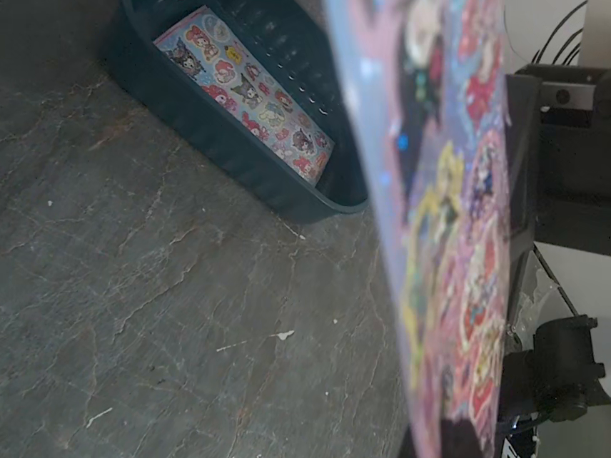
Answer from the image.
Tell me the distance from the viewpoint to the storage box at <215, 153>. 0.414 m
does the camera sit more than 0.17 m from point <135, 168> yes
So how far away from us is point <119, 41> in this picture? 0.362 m
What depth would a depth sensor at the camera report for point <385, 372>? 0.477 m
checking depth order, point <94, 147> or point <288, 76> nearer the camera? point <94, 147>
